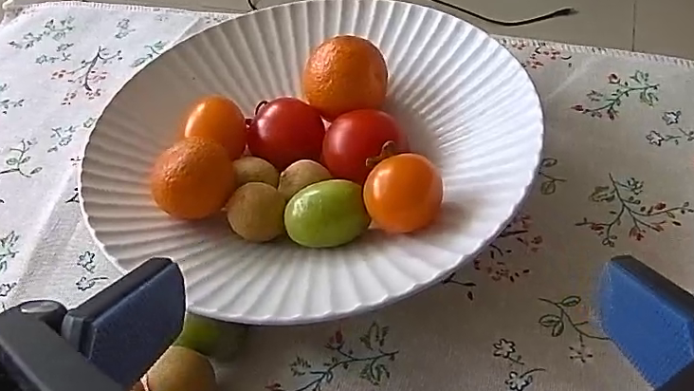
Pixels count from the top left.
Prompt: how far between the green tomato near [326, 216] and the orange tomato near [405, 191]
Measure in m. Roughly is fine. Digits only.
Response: 0.03

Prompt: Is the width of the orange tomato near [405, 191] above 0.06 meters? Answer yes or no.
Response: No

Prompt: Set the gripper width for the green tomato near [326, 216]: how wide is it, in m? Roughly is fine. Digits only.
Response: 0.03

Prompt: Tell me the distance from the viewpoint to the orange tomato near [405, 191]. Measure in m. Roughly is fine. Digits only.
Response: 0.26

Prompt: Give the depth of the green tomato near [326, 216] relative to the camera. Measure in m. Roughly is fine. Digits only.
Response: 0.27

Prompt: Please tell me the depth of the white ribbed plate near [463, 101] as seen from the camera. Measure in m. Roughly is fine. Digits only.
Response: 0.33

